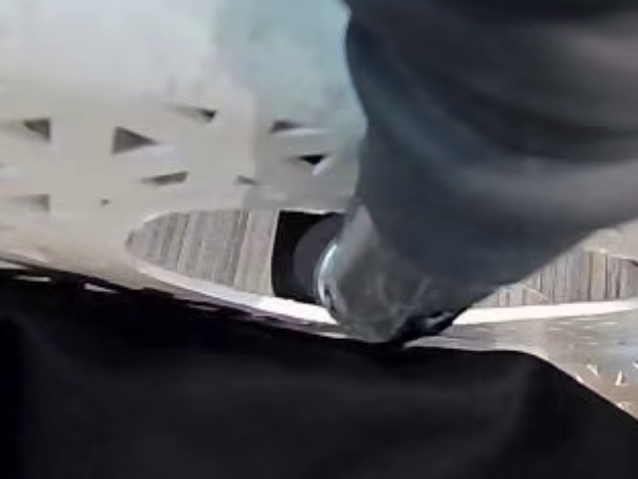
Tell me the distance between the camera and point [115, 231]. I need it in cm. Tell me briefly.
Depth: 9.1 cm.
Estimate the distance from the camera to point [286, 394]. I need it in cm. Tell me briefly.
About 14.5 cm.
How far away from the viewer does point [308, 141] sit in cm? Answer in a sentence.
It's 6.3 cm away.
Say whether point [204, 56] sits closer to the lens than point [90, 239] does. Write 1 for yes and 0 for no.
1
